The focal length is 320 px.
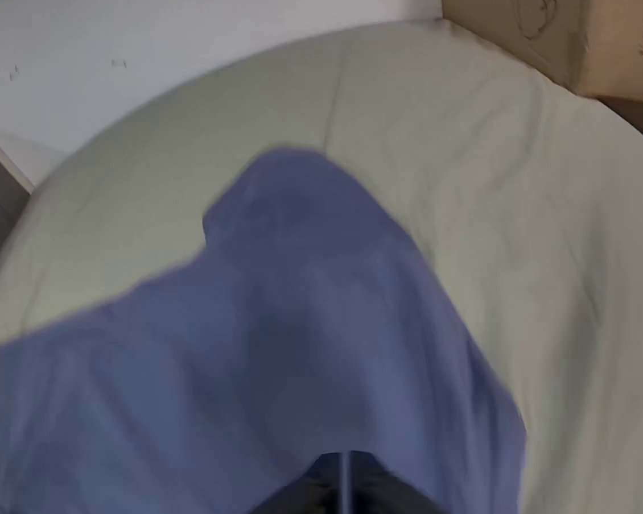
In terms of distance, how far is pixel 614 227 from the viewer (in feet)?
0.712

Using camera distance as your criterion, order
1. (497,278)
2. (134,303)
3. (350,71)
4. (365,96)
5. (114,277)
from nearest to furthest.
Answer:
(497,278) → (134,303) → (114,277) → (365,96) → (350,71)

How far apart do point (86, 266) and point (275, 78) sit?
18.98 inches

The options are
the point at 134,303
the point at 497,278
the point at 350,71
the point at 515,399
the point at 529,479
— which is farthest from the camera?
the point at 350,71

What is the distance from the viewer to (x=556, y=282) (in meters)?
0.202

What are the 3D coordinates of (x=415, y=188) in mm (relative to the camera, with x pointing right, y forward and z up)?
(86, 295, 67)

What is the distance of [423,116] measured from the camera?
375mm

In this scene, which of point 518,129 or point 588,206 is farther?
point 518,129

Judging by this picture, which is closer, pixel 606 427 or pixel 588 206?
pixel 606 427

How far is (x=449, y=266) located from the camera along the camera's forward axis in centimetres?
23.4

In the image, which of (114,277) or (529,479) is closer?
(529,479)

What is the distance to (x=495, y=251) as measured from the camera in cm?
23.3

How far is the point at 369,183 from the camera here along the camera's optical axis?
31.4 cm

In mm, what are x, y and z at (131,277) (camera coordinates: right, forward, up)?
(-218, 333, -15)

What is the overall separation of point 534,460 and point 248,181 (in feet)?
1.186

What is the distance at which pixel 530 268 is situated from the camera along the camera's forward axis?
215mm

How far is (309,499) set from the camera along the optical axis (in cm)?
6.5

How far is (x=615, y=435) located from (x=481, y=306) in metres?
0.134

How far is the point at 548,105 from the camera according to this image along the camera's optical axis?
1.171 ft

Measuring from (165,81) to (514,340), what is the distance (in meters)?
1.068

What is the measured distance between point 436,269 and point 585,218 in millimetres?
160

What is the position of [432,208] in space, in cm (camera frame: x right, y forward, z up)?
(9.7, 27.4, 4.5)

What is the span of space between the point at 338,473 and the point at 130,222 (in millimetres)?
441
